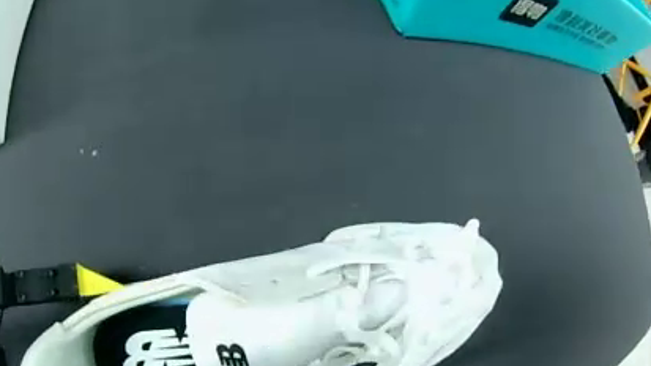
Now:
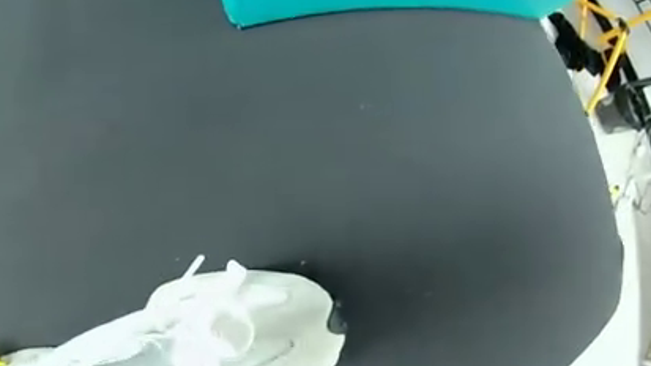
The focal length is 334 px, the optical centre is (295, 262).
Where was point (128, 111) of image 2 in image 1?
[313, 76]
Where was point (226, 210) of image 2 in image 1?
[400, 176]
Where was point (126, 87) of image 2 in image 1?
[310, 57]
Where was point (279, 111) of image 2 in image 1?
[438, 109]
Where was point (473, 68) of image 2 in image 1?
[560, 107]
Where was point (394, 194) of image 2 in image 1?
[515, 191]
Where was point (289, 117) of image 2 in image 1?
[445, 116]
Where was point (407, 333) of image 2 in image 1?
[520, 305]
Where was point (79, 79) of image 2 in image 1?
[258, 38]
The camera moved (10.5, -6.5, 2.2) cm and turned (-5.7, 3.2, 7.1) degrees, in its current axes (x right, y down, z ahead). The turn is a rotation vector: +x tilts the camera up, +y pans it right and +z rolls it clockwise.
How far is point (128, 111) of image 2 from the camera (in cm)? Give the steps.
Same point in image 1: (313, 76)
Lens distortion: too large to triangulate
Depth: about 20.8 cm
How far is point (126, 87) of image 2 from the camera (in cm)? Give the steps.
Same point in image 1: (310, 57)
Lens distortion: too large to triangulate
Depth: about 20.6 cm
